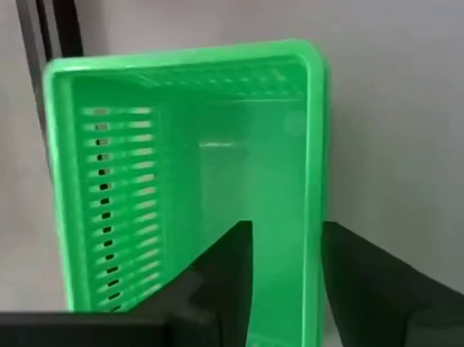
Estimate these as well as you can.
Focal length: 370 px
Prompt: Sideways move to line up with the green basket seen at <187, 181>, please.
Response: With respect to the gripper tips, the lateral displacement of the green basket seen at <187, 181> is 4.7 cm left.

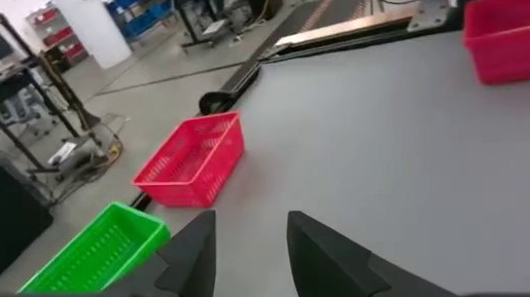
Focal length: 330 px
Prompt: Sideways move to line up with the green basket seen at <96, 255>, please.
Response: With respect to the gripper tips, the lateral displacement of the green basket seen at <96, 255> is 16.4 cm left.

